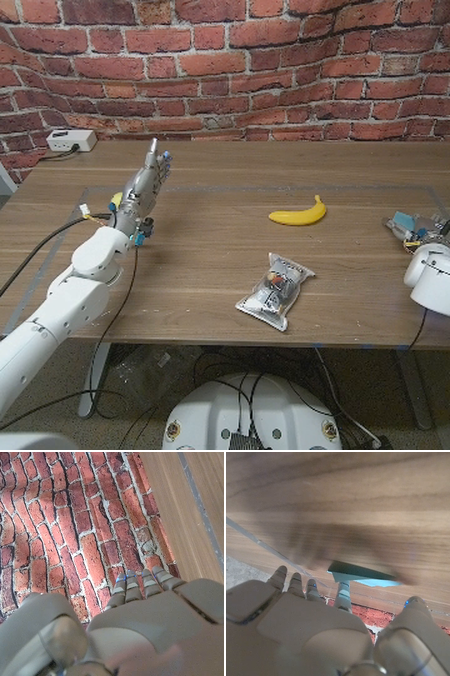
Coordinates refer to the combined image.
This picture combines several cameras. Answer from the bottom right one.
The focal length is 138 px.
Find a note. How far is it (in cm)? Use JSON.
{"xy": [362, 574], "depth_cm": 17.1}
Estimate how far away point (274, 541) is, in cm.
15.3
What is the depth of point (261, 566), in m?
0.337
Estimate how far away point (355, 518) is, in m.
0.079
